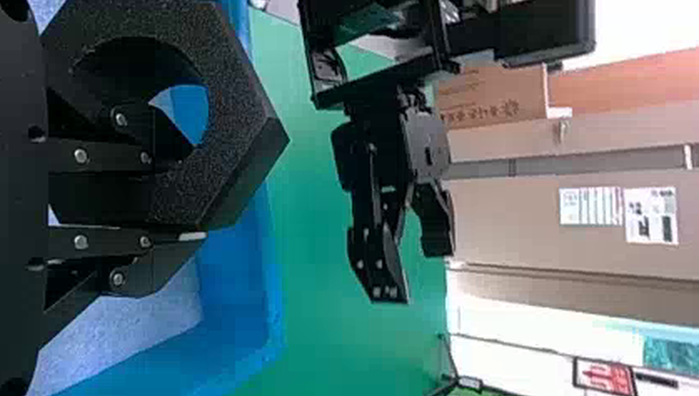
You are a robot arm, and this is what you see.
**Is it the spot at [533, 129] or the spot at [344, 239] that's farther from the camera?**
The spot at [533, 129]

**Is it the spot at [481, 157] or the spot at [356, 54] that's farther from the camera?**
The spot at [481, 157]

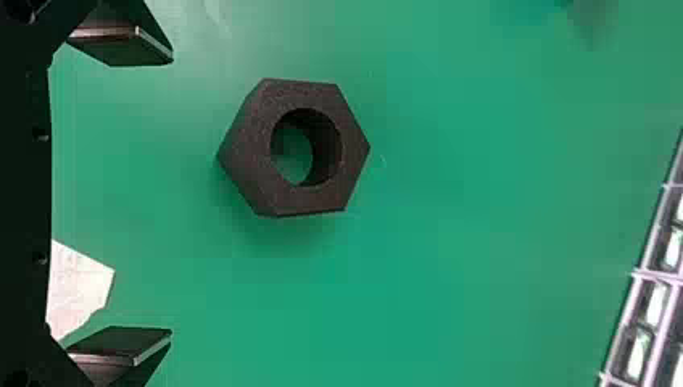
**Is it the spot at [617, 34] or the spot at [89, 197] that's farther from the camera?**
The spot at [617, 34]

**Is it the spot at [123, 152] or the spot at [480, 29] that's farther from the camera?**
The spot at [480, 29]

